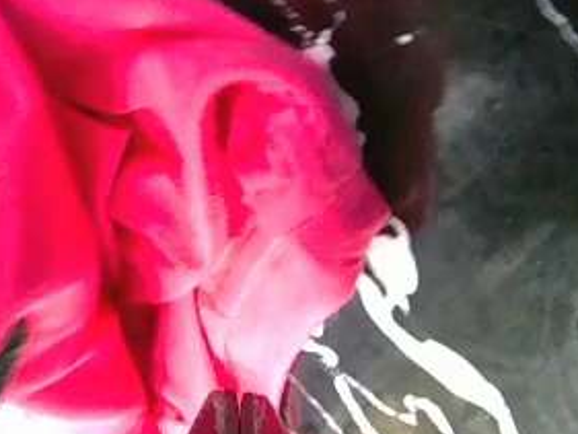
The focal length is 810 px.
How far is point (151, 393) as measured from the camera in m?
0.185

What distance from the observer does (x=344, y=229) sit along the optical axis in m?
0.141

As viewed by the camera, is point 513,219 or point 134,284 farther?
point 134,284

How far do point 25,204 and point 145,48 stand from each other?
0.034 meters

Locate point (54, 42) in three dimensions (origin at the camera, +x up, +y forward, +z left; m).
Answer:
(0.032, 0.151, 0.044)

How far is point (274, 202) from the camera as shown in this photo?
142mm

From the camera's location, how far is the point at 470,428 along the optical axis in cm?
16.8

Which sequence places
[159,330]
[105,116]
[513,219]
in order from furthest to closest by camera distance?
[159,330] → [105,116] → [513,219]

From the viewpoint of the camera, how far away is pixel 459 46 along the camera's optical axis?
0.360 ft

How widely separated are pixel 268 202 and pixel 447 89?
0.131 ft

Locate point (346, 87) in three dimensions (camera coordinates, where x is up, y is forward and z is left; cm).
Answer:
(2.0, 13.1, -0.9)

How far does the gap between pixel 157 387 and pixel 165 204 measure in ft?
0.173

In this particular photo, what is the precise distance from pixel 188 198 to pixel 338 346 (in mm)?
60

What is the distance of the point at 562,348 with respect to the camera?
0.131 metres

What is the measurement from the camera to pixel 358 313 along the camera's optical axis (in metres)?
0.172

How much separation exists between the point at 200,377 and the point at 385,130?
0.079 m

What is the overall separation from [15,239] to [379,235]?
6.5cm

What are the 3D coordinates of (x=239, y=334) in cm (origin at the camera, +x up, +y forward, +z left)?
(-2.5, 17.0, 1.1)

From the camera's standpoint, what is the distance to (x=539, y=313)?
130 mm

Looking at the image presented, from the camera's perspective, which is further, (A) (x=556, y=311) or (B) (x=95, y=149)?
(B) (x=95, y=149)

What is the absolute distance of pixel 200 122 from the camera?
13.5 cm

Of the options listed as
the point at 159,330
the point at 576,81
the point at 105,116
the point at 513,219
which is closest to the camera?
the point at 576,81

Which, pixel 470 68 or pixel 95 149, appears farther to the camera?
pixel 95 149
